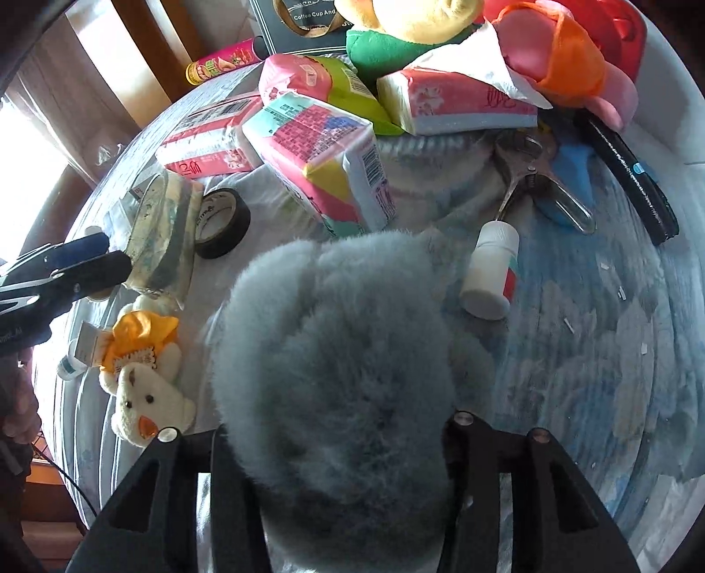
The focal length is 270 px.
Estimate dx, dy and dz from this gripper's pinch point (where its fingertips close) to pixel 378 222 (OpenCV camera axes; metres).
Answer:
(0.014, -0.080, 0.022)

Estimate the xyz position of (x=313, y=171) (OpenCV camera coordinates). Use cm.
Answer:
(-1.6, -5.2, 10.1)

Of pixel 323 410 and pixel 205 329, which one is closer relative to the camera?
pixel 323 410

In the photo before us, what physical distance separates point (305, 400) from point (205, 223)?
179 millimetres

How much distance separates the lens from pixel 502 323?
0.13 m

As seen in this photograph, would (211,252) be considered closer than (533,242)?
No

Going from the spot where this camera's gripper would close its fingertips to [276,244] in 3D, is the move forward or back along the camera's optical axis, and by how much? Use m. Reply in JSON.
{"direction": "forward", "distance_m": 0.042}

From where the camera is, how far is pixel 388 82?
0.15 metres

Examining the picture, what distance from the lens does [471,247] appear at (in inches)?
5.70

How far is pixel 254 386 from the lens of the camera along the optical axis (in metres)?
0.08

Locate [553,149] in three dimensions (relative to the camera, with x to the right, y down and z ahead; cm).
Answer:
(17.9, -13.2, 16.3)

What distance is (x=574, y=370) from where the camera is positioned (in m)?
0.11

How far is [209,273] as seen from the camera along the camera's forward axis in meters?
0.17

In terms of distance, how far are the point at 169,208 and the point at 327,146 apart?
10.5cm

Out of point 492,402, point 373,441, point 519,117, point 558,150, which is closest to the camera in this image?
point 373,441

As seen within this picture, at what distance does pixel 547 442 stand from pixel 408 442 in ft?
0.16

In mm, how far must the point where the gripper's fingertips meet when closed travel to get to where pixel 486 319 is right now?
74

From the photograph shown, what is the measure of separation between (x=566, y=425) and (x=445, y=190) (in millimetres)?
164

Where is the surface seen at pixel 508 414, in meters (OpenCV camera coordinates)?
(0.079, 0.058, 0.111)

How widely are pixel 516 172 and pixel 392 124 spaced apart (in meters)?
0.10

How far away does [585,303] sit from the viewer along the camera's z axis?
122 mm

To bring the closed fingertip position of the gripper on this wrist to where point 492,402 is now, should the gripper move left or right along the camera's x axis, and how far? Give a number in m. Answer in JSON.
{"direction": "right", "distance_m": 0.068}

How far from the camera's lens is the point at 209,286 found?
6.64 inches

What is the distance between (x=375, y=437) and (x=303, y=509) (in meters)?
0.03

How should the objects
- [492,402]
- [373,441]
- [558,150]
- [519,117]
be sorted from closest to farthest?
[373,441] → [492,402] → [519,117] → [558,150]

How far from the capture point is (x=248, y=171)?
20.4 cm
